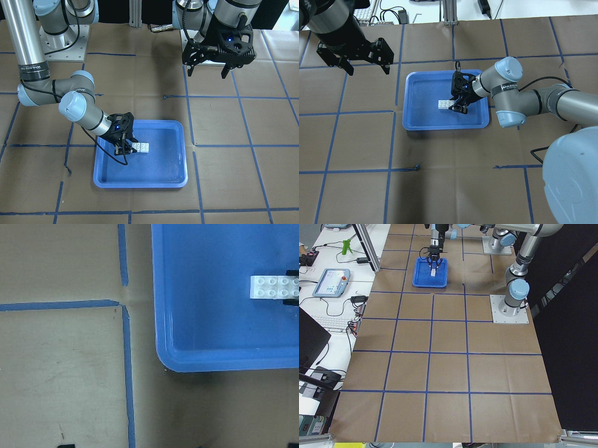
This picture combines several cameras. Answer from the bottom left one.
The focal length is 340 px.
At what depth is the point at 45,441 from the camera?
520mm

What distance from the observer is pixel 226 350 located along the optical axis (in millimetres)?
501

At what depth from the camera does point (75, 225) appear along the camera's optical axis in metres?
0.478

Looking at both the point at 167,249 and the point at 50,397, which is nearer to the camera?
the point at 167,249

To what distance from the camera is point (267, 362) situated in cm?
47.4

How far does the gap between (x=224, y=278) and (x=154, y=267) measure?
0.350 ft

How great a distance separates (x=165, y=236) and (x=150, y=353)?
16.7 cm

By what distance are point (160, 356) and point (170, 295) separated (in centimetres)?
8.9

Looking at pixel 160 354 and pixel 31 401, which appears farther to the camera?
pixel 31 401

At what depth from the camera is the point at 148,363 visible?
0.505m

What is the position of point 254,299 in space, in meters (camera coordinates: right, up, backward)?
(0.152, 0.053, -0.490)

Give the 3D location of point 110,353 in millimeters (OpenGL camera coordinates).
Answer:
(-57, -25, -502)

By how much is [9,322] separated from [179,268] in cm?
25.5

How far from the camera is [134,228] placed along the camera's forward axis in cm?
47.8

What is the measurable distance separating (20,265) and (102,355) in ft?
0.566

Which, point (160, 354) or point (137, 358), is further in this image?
point (137, 358)

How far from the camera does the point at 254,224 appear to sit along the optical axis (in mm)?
476

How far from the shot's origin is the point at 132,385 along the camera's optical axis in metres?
0.509

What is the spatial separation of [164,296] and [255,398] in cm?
20.8

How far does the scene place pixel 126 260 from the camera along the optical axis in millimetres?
485

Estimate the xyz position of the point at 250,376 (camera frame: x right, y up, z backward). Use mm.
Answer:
(149, -60, -507)
